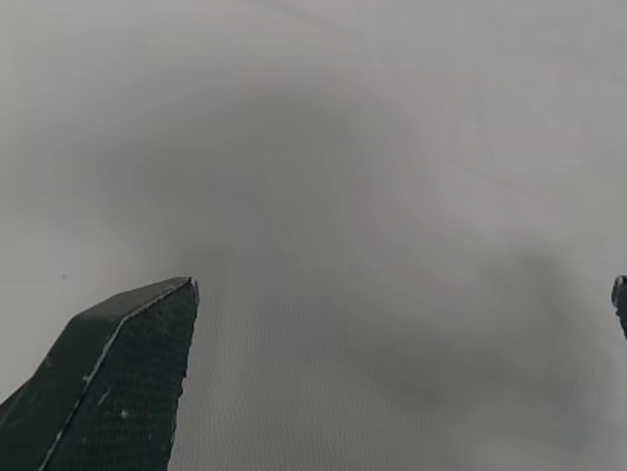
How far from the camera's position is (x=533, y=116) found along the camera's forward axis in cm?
13.9

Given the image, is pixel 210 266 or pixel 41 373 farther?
pixel 210 266

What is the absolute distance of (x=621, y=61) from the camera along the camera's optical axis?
0.476ft

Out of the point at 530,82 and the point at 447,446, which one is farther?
the point at 530,82

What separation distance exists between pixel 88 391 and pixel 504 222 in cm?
9.1

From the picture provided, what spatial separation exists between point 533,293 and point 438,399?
2.9 cm

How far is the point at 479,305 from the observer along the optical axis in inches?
4.67

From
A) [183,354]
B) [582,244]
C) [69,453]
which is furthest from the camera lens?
[582,244]

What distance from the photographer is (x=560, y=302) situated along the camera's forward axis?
0.12 m

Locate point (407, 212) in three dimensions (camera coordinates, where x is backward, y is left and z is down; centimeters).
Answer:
(-13.0, -2.0, -0.5)

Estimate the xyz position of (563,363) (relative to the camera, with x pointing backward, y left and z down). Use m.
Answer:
(-0.112, -0.047, 0.024)

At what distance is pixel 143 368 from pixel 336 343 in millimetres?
46

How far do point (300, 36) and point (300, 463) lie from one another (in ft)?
0.34

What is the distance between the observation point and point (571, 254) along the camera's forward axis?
0.12 meters

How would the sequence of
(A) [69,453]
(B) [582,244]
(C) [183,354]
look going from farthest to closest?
(B) [582,244]
(C) [183,354]
(A) [69,453]

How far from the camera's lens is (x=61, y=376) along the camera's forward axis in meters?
0.07

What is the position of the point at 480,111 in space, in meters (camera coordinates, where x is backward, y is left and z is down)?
(-0.141, -0.039, -0.029)

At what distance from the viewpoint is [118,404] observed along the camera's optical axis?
7.1 cm

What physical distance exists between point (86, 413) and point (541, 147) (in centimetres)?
11.0

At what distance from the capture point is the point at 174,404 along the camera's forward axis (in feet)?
0.30

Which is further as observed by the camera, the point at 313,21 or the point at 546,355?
the point at 313,21

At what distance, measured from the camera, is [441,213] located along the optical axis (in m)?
0.13

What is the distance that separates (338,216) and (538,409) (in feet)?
0.18
